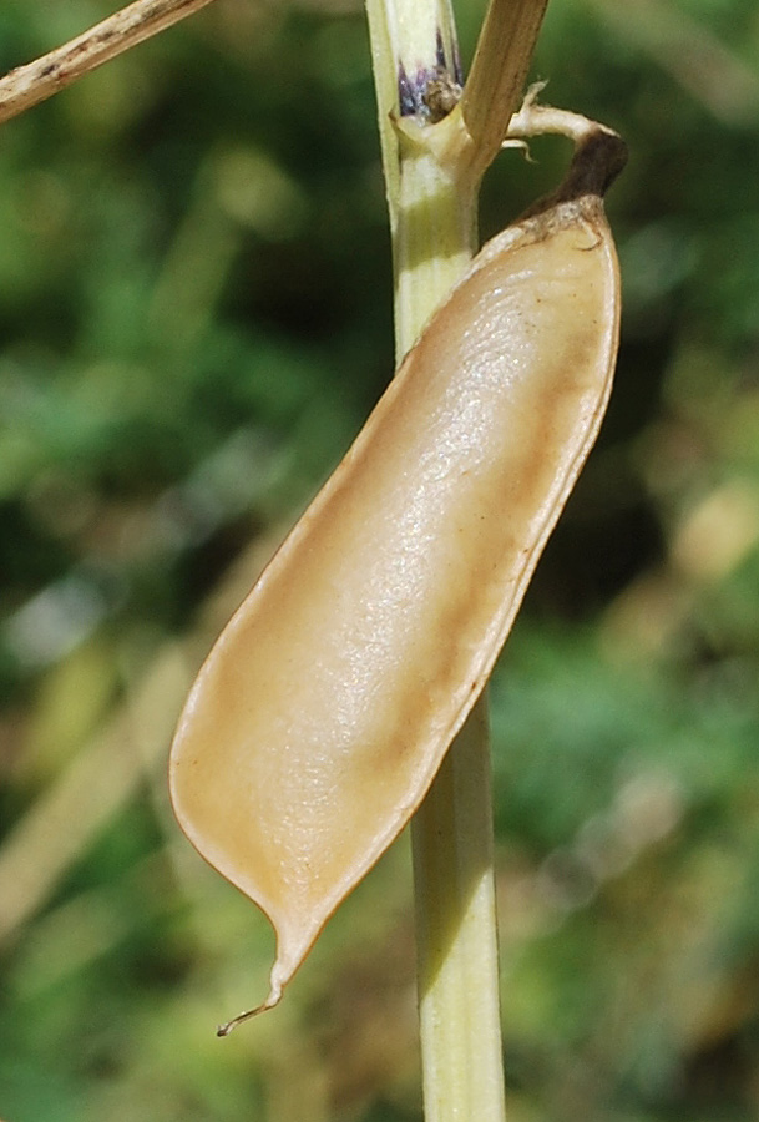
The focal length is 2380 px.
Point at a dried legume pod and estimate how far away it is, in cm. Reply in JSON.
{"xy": [401, 571], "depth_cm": 8.6}
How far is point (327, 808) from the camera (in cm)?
8.5
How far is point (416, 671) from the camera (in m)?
0.085
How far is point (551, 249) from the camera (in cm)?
8.9
